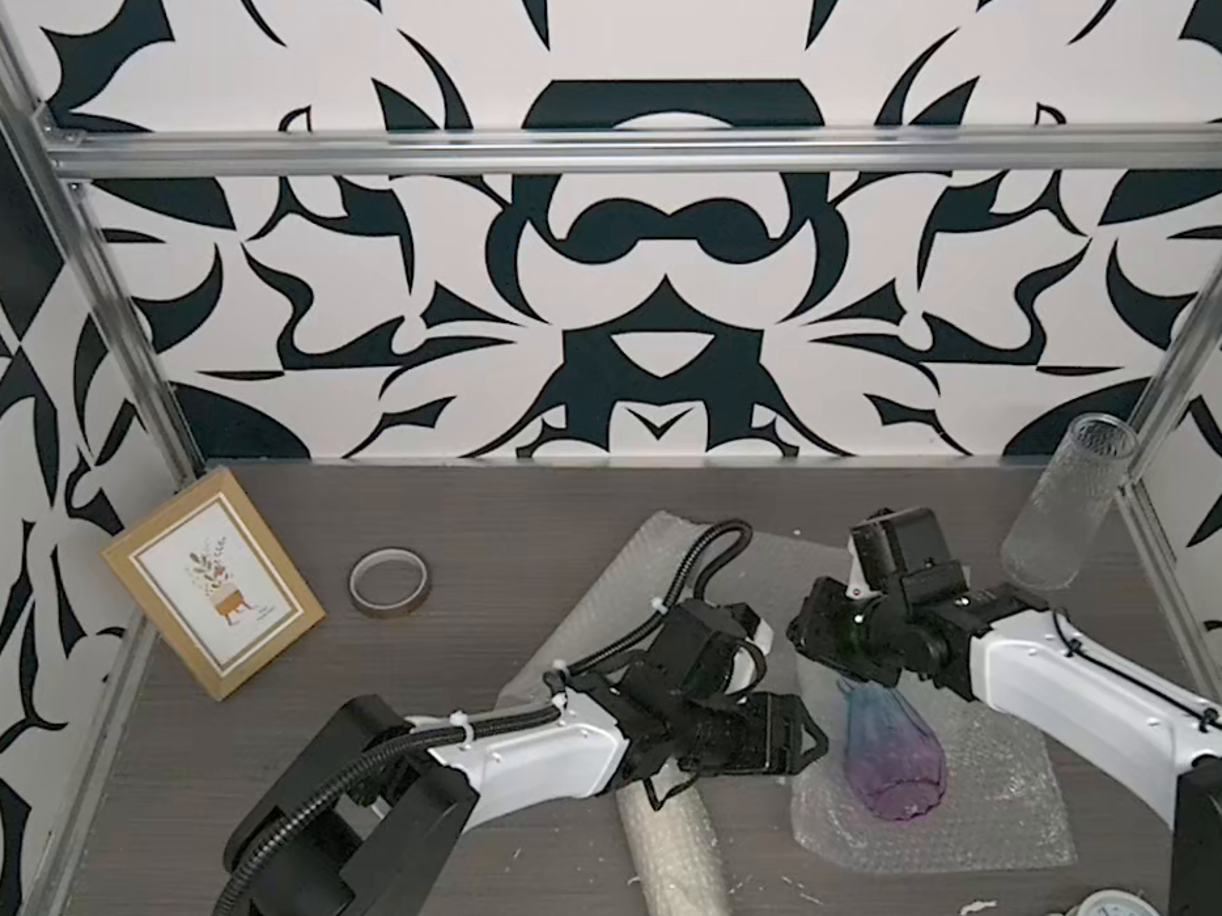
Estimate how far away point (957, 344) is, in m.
1.14
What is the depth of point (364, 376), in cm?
117.1
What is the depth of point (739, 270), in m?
1.07
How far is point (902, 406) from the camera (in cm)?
121.4
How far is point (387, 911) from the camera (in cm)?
50.2
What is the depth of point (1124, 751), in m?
0.55
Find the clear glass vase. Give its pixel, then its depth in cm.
(1051, 533), 109.0 cm
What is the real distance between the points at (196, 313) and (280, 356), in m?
0.10
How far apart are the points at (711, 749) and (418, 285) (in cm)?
60.7
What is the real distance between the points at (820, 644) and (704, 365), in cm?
44.5
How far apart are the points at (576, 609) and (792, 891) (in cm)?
33.9
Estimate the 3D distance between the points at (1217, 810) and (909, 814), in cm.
45.8
